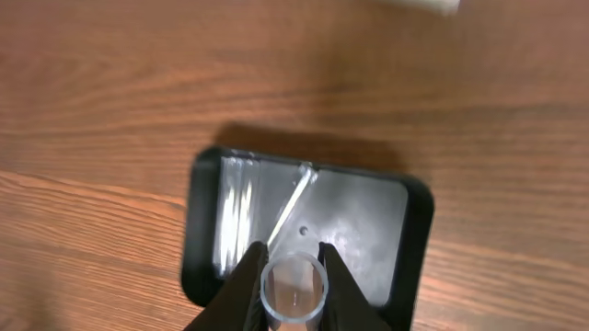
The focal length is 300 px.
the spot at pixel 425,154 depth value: 0.248 meters
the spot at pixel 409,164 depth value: 0.251 meters
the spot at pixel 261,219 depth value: 0.273 meters
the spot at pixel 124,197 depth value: 0.303 meters
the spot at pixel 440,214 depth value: 0.249 meters
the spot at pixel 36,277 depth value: 0.328 meters
